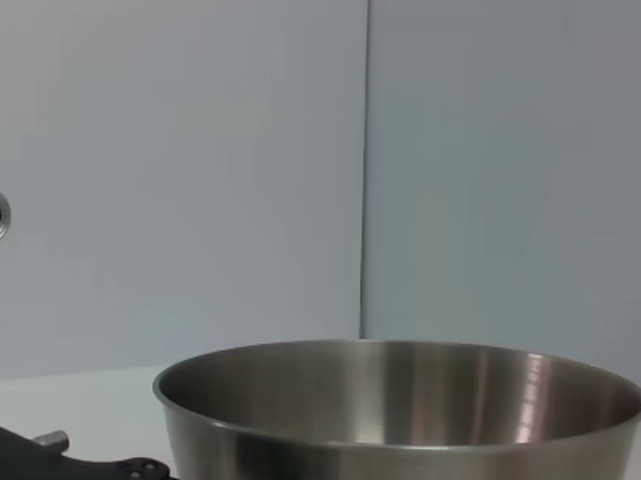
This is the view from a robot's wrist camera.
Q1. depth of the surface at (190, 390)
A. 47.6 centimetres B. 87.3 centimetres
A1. A

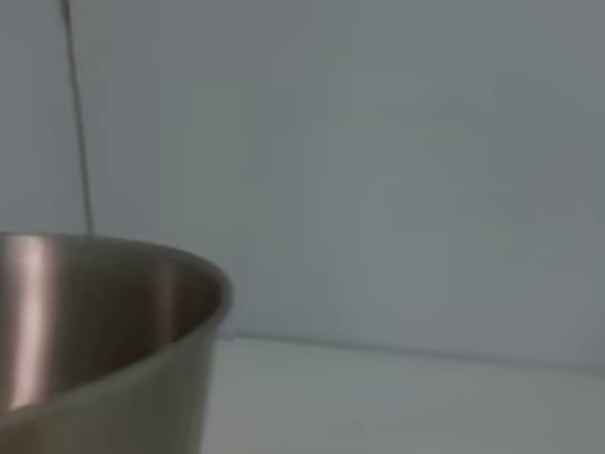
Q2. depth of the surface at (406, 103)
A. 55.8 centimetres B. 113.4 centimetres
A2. A

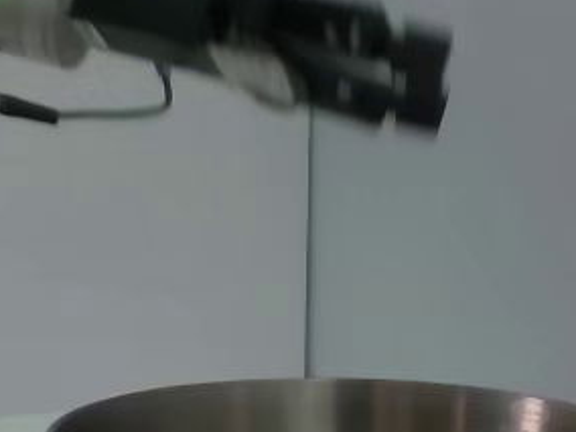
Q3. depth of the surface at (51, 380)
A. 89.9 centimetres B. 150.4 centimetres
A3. A

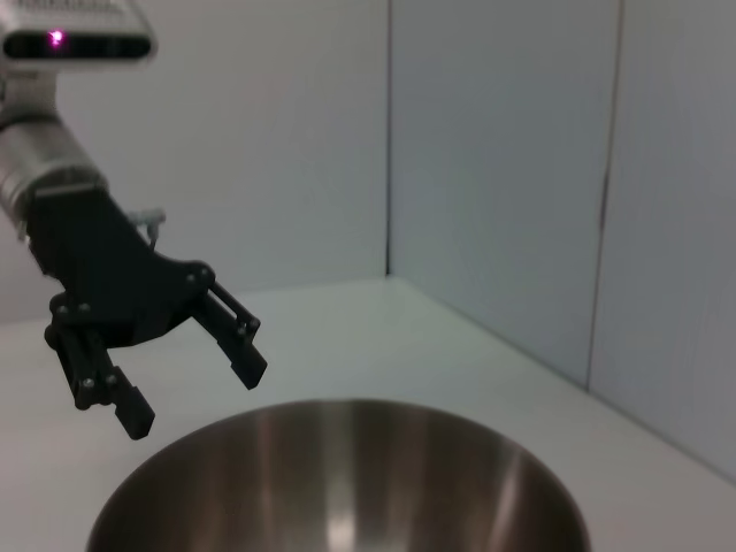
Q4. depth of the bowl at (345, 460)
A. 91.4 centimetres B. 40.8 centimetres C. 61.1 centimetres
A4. B

